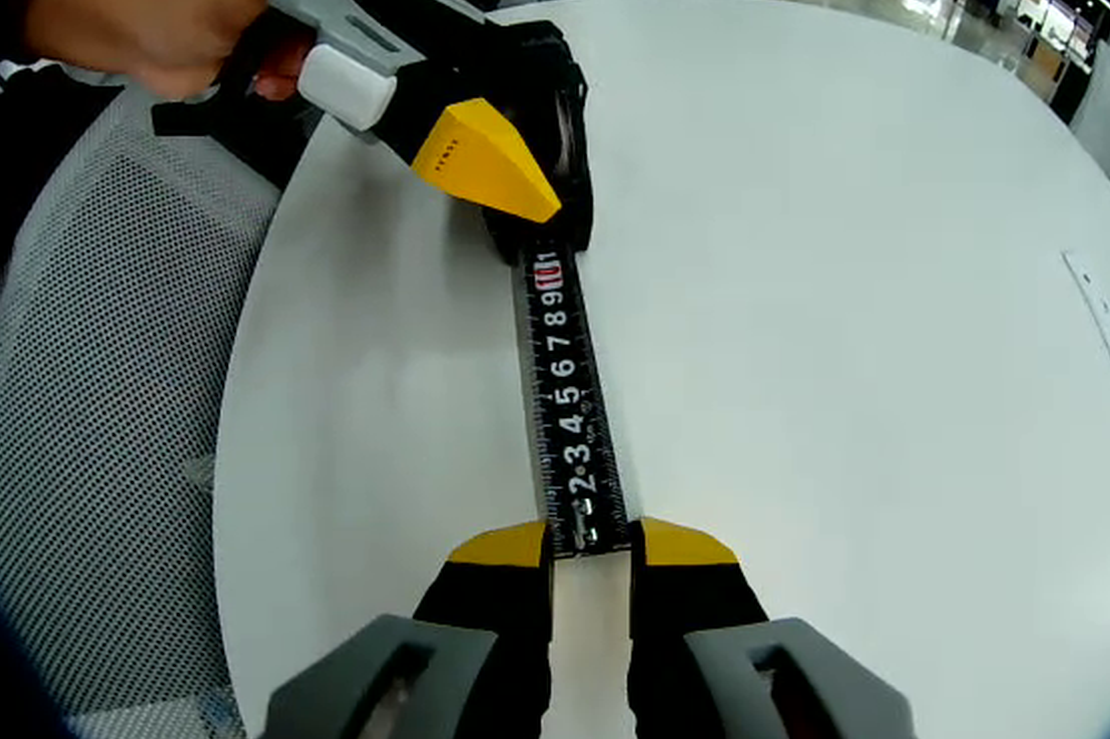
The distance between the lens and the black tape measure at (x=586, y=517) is 10.6 cm.
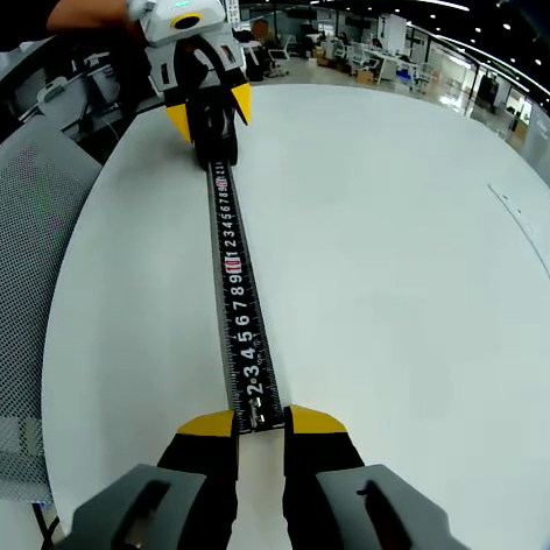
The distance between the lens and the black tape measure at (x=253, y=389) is 12.2 cm.
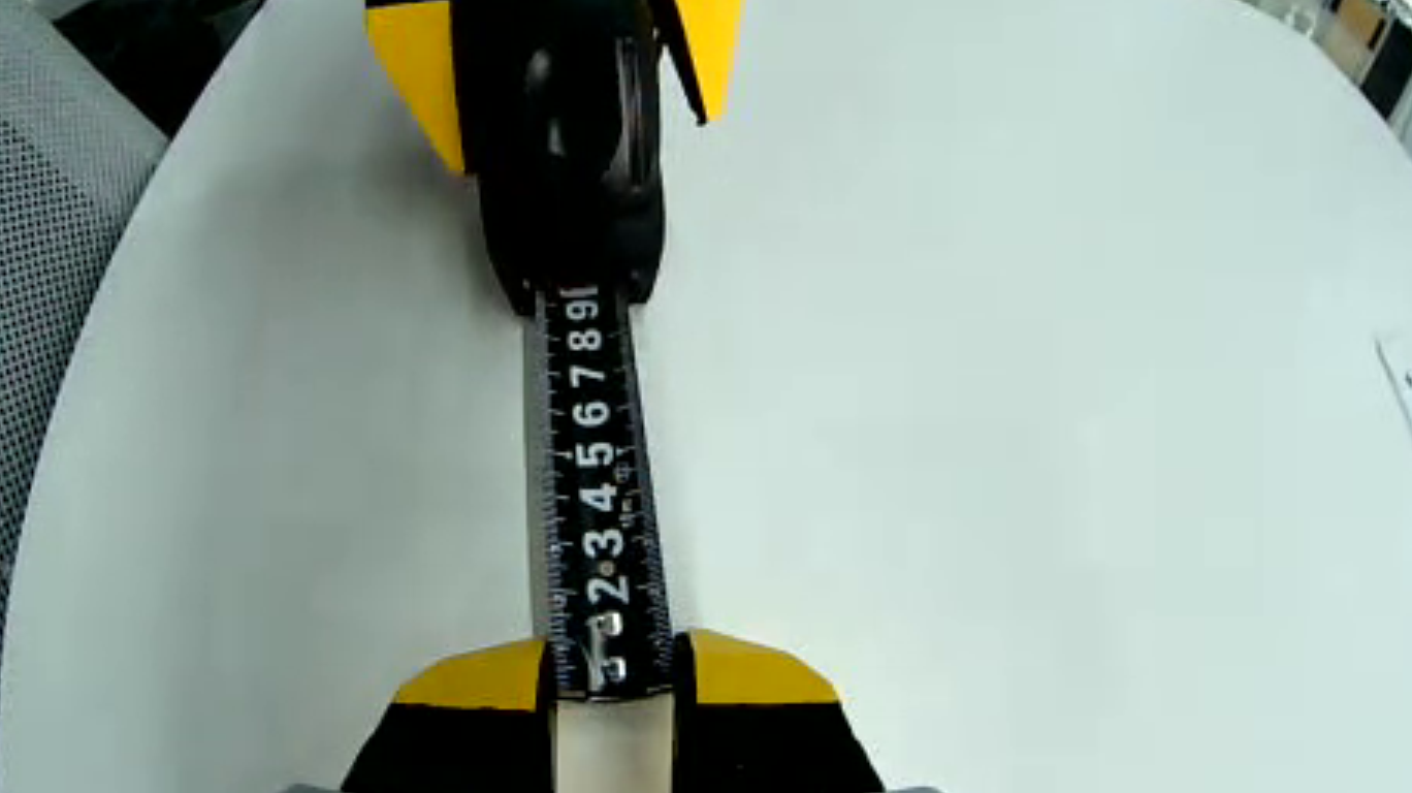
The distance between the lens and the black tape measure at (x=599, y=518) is 12.9 cm.
